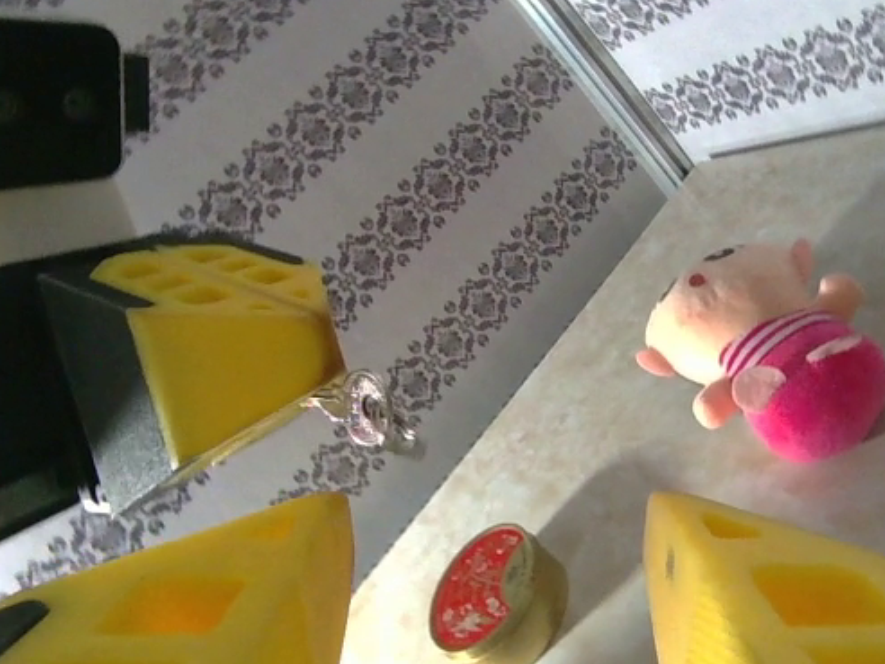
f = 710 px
Of the key and the pink pig plush, the fingers are closer to the key.
To bring the jaws onto the red lid vertically in the wrist view, the gripper should travel 34.2 centimeters down.
Along the tool axis, the red lid sits beyond the tool tip by 26.1 centimeters.
